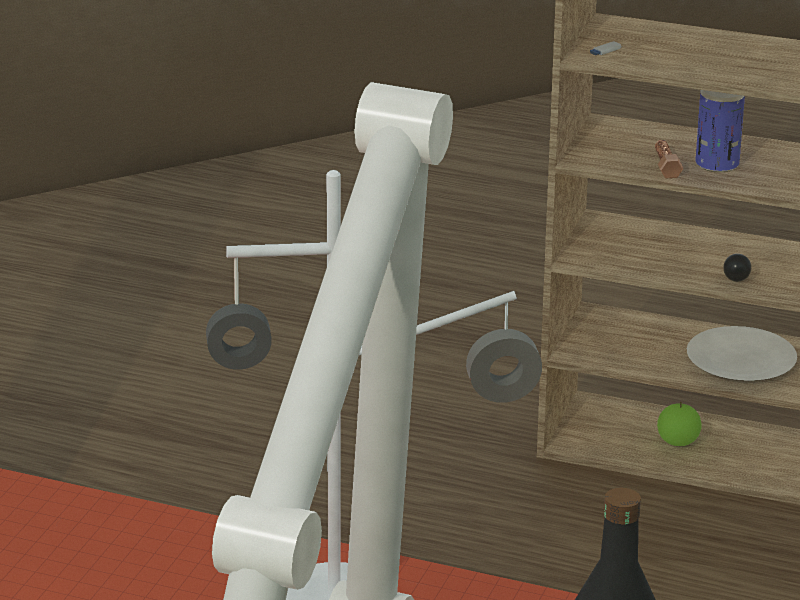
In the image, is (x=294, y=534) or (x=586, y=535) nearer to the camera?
(x=294, y=534)

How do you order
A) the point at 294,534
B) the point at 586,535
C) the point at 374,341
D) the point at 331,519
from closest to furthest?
the point at 294,534
the point at 374,341
the point at 331,519
the point at 586,535

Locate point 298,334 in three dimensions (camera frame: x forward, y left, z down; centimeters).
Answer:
(451.0, 17.6, 6.0)

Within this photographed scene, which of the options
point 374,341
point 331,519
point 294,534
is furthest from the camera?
point 331,519

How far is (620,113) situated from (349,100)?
56.7 cm

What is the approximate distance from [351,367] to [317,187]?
10.106ft

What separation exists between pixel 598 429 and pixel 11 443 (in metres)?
0.947

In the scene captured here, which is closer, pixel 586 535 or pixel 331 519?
pixel 331 519

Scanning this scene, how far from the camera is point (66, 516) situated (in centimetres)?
268.9

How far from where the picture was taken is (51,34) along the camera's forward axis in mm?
4849

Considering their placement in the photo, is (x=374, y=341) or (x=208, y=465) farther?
(x=208, y=465)

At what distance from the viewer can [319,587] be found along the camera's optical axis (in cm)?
255.7

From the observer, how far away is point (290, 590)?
2.552 meters

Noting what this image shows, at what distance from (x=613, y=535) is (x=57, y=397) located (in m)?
2.261

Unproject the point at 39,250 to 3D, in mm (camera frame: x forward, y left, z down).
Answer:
(4777, 661, -91)

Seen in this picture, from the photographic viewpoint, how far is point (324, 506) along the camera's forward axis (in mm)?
4031

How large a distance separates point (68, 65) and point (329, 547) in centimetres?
253.4

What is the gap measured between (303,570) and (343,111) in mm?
3385

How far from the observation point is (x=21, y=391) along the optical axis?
4330 mm

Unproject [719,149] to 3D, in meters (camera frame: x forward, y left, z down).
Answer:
(3.881, -0.476, -0.224)

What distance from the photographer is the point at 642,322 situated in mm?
4189

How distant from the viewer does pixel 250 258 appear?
4758 mm

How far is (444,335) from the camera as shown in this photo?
4512 mm
